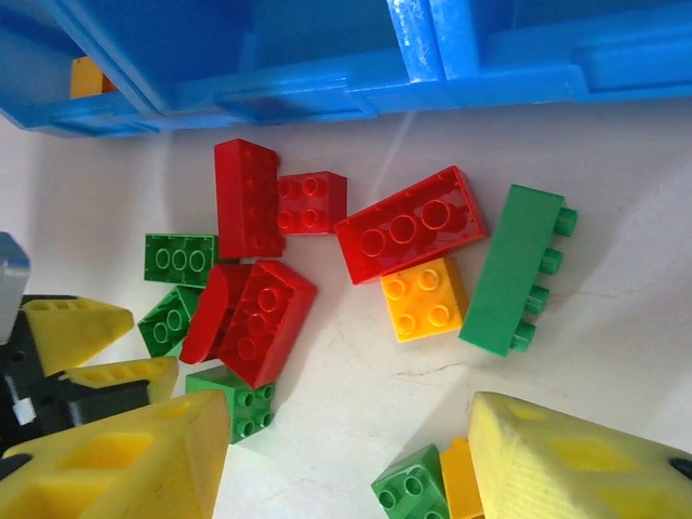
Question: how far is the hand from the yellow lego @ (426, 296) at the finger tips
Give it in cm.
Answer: 10.1

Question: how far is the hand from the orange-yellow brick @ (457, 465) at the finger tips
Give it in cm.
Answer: 11.3

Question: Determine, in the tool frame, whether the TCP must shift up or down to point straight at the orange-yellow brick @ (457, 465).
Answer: down

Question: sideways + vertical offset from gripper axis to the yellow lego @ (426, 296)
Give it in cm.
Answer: right by 3.4, down by 2.6

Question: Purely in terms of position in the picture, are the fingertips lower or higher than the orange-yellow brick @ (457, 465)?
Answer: higher

